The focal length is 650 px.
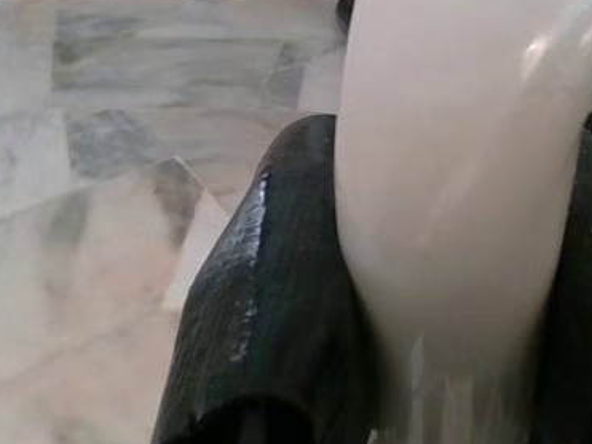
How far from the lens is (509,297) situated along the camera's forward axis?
0.202ft

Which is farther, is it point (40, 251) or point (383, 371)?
point (40, 251)

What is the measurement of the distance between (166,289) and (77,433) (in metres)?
0.22

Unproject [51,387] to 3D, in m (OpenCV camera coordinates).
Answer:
(-0.307, 0.206, 0.873)

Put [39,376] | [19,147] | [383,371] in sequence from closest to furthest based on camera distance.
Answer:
[383,371] < [39,376] < [19,147]

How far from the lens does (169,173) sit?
1.16 m

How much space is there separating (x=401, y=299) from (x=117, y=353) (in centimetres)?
88.8

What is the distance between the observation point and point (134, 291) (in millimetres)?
972

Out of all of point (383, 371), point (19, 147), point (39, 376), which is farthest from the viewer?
point (19, 147)

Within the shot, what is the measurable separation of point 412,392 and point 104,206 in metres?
1.08

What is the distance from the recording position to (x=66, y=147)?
1.21 m

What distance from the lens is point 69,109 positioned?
1.30m

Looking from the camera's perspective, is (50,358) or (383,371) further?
(50,358)

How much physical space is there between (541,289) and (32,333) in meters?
0.95

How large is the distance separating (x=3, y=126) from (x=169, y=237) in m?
0.46

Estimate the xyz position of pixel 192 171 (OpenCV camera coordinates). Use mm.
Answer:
(-182, -91, 1160)

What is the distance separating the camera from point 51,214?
1.09 m

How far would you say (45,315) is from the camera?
37.22 inches

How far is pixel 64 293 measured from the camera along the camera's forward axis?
973 millimetres

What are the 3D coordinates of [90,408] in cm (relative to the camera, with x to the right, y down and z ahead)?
(-25.2, 22.7, 85.1)

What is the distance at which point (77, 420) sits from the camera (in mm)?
840
